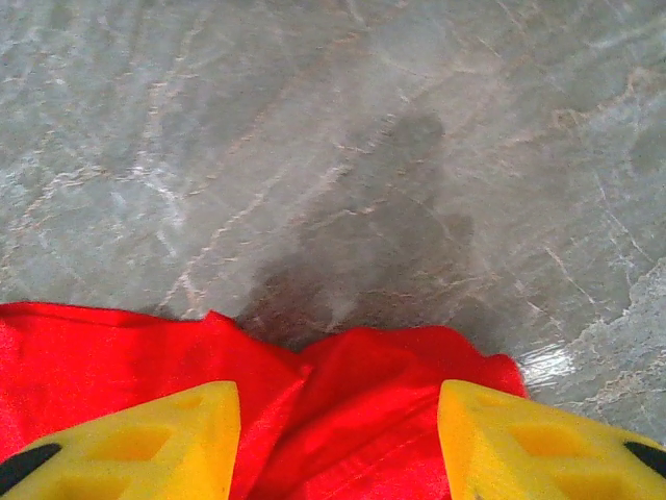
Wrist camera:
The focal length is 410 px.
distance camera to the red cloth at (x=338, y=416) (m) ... 0.126
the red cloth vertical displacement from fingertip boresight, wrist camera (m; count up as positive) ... -0.030
